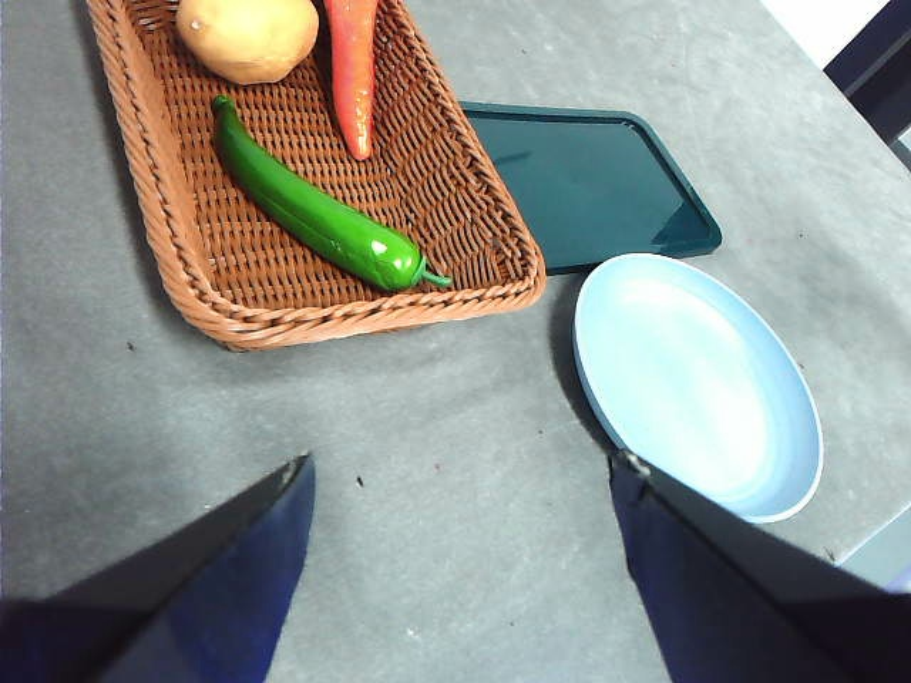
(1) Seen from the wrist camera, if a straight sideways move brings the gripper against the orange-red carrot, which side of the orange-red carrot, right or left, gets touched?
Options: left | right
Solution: right
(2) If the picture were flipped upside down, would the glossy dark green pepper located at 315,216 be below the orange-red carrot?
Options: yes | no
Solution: no
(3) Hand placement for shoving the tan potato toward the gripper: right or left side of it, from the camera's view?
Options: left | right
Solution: left
